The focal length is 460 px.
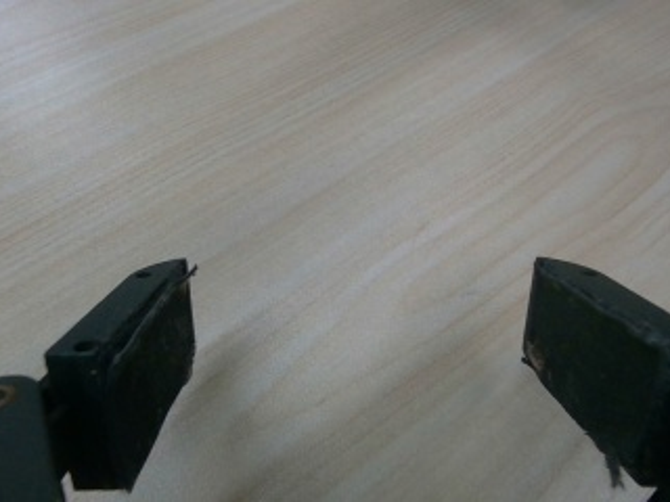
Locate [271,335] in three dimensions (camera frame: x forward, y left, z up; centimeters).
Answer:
(11.6, 1.6, -2.2)

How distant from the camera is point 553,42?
17.8 centimetres

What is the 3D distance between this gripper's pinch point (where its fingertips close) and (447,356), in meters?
0.029

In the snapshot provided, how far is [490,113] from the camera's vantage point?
6.20 inches

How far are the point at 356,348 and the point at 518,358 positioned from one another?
0.041m

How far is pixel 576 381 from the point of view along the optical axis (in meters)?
0.081

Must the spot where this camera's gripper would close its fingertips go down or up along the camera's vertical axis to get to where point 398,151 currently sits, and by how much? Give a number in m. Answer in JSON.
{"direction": "up", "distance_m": 0.040}

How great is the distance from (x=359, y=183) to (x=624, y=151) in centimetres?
9.0

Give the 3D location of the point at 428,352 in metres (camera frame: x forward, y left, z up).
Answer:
(0.116, -0.024, -0.026)

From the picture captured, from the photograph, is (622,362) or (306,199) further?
(306,199)

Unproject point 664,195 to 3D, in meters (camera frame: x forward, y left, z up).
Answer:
(0.144, -0.103, 0.017)

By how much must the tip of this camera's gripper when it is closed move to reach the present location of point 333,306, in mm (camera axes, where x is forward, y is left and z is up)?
(7, 7, -7)

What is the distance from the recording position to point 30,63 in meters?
0.160

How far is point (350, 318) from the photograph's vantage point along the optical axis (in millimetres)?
119

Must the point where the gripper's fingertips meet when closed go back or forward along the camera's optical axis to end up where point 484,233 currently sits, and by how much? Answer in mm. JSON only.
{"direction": "forward", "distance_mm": 20}

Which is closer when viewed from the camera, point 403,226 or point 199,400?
point 199,400

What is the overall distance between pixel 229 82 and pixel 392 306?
0.099 metres

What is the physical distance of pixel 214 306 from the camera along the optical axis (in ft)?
0.390

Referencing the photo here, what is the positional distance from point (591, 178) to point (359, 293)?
8.6 centimetres

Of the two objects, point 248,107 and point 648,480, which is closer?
point 648,480

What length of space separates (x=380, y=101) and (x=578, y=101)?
0.071m

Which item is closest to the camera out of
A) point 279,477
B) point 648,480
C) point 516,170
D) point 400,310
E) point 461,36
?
point 648,480

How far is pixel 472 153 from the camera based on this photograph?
148mm

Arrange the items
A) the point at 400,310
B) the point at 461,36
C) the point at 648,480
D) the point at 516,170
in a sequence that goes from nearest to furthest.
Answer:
the point at 648,480
the point at 400,310
the point at 516,170
the point at 461,36

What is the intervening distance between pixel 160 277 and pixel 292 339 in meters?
0.045

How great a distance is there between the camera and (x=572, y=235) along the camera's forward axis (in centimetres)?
13.5

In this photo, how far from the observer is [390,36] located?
0.575ft
